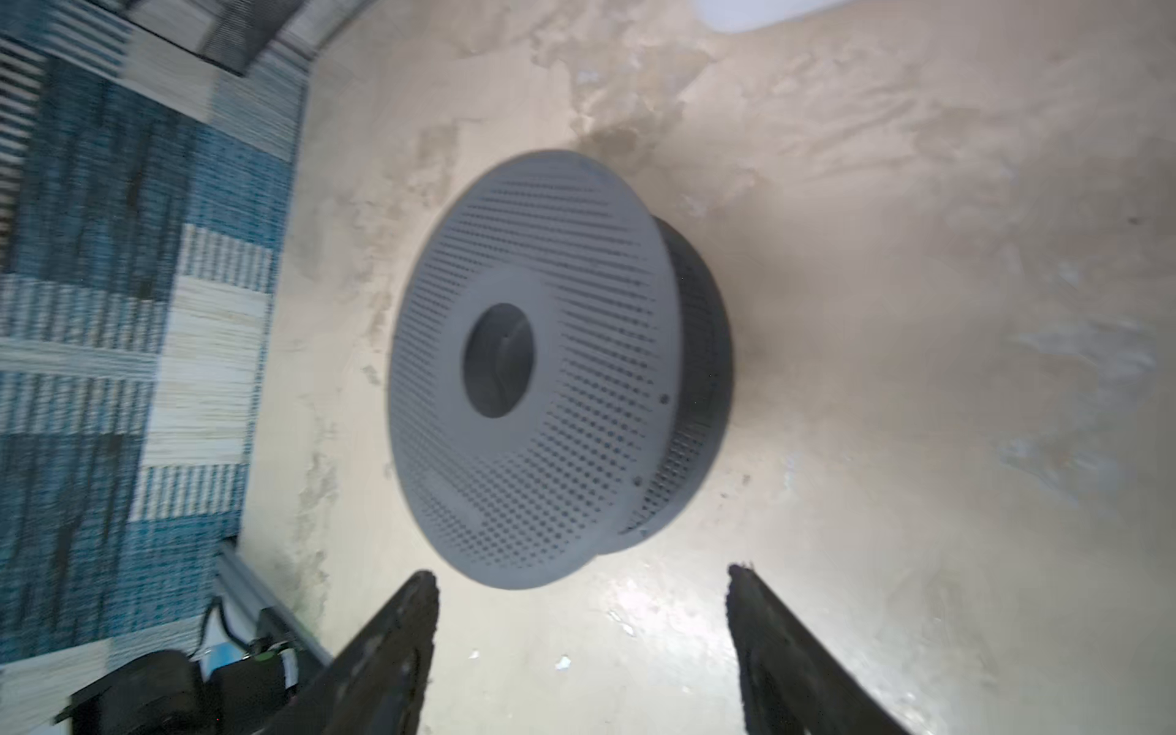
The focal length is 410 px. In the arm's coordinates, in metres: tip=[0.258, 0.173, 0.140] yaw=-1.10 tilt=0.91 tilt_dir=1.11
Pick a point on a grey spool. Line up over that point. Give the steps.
Grey spool: pixel (536, 371)
Spot straight below the gripper: (741, 528)
Gap right in the image ≈ -0.065 m
Gap up in the image ≈ 0.067 m
Image right, in the arm's axes = (cos(yaw), sin(yaw)) = (cos(-1.10), sin(-1.10)) = (0.454, -0.891)
Image up, in the arm's axes = (-sin(yaw), cos(yaw)) = (0.891, 0.454)
Move = gap right × image right + gap up × image up = -0.065 × (0.454, -0.891) + 0.067 × (0.891, 0.454) = (0.030, 0.088) m
Goal = tip + move = (0.258, 0.173) + (0.030, 0.088) = (0.288, 0.261) m
Length of the move = √(0.030² + 0.088²) = 0.093 m
Lined up already (within 0.02 m)? 0.093 ≥ 0.02, so no
